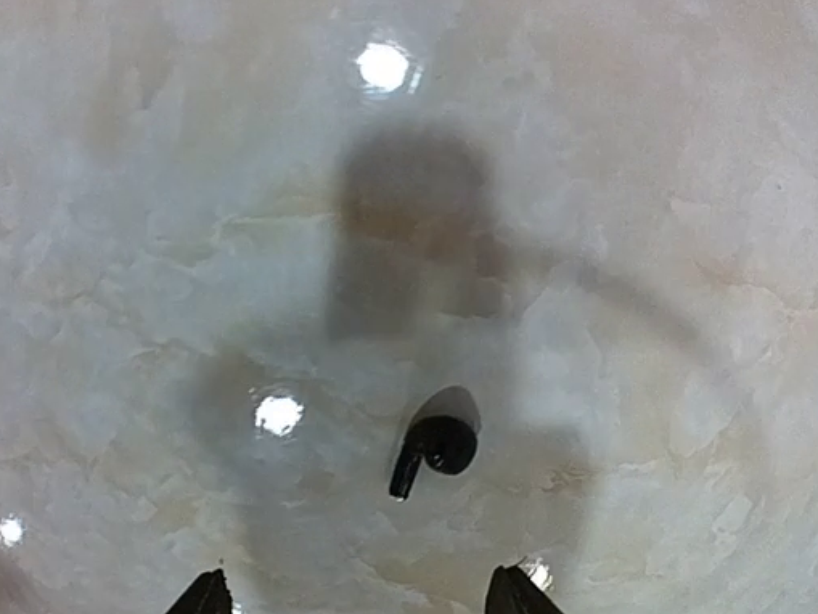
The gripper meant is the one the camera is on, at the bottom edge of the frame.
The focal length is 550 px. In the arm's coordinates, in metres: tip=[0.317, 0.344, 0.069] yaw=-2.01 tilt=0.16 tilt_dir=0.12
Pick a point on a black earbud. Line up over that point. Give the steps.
Black earbud: pixel (441, 439)
Spot straight below the gripper: (374, 440)
Gap right in the picture ~ 0.018 m
Gap up in the picture ~ 0.003 m
Picture right, in the arm's axes = (cos(yaw), sin(yaw)) = (cos(-2.01), sin(-2.01)) = (-0.425, -0.905)
Picture up, in the arm's axes = (-sin(yaw), cos(yaw)) = (0.905, -0.425)
Move = gap right * picture right + gap up * picture up = 0.018 * (-0.425, -0.905) + 0.003 * (0.905, -0.425) = (-0.005, -0.018) m
Target = tip + move = (0.317, 0.344) + (-0.005, -0.018) = (0.312, 0.326) m
Length of the move = sqrt((-0.005)**2 + (-0.018)**2) = 0.019 m
Lined up before the move (within 0.02 m)? 0.019 < 0.02, so yes
